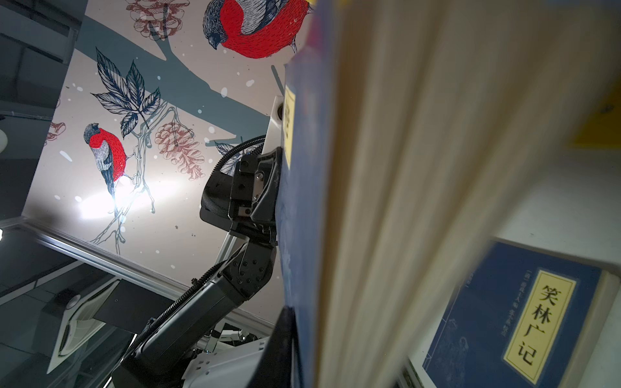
How much larger is the depth of the surface at (79, 150) than that of the surface at (265, 373)?
[a] 0.555 metres
[b] 0.309 metres
[a]

Looking at this photo, what's the depth of the surface at (208, 98)?
[a] 0.142 metres
[b] 0.230 metres
[c] 0.374 metres
[d] 0.608 metres
[d]

What depth does the camera see the surface at (141, 349) at?
[a] 0.306 metres
[b] 0.479 metres
[c] 0.750 metres
[a]

How far into the scene is the surface at (210, 23), counting from the camera?
[a] 0.132 metres
[b] 0.276 metres
[c] 1.217 metres
[d] 0.580 metres
[d]

